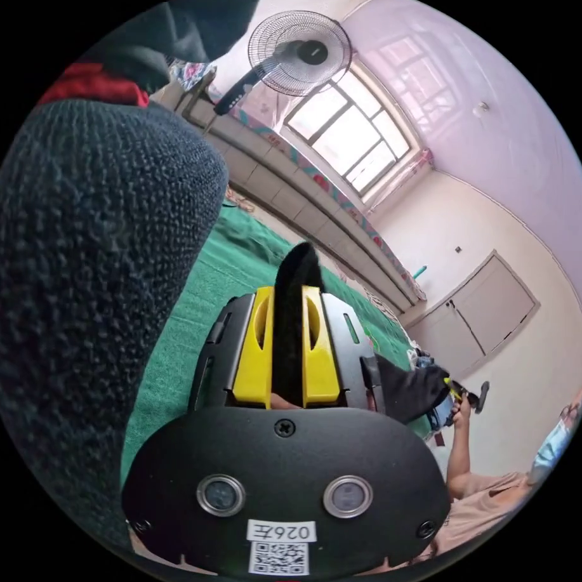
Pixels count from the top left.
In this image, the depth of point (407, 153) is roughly 3.01m.
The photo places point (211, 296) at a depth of 0.36m.
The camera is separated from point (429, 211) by 3.08m.
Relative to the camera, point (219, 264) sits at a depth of 0.44m.
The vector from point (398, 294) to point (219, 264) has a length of 2.97m.
